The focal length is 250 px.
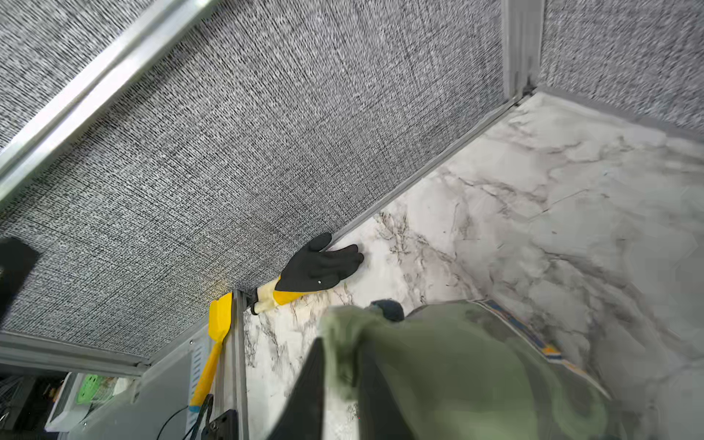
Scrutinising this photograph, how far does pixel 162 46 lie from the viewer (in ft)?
0.91

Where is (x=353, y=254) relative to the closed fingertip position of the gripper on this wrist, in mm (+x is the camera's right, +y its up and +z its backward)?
(20, -21, -339)

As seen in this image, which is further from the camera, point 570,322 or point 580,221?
point 580,221

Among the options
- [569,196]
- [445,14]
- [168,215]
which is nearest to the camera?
[569,196]

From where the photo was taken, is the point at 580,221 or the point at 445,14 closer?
the point at 580,221

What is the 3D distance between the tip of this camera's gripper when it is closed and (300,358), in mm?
360

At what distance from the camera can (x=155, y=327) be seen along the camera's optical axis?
550 millimetres

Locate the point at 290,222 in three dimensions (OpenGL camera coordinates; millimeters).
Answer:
(-109, -22, -515)

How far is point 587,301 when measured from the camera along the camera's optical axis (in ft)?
0.88

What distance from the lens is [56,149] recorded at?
29.5 cm

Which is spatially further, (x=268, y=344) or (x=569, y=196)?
(x=268, y=344)

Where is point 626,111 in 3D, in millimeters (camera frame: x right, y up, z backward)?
(409, 134, -354)

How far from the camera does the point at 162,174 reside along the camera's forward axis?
1.240ft

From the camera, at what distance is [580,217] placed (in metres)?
0.31

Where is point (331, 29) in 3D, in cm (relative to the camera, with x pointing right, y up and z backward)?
(-1.5, 23.8, -34.5)

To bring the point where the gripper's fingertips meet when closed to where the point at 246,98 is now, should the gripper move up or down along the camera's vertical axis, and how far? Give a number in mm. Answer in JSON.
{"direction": "up", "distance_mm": 204}

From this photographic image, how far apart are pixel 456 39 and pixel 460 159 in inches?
7.35

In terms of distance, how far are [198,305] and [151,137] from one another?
365 mm

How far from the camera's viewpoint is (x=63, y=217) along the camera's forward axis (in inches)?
14.31

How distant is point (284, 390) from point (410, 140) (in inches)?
18.61

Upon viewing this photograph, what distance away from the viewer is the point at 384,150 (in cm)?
49.2

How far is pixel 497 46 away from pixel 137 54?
551 mm

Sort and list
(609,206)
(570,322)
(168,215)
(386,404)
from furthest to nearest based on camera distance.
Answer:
(168,215), (609,206), (570,322), (386,404)

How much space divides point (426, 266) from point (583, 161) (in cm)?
25.6

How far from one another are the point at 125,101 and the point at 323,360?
39.5 centimetres

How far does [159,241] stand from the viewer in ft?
1.44

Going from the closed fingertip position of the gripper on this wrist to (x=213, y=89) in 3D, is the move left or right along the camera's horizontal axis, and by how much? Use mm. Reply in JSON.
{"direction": "left", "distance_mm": 175}
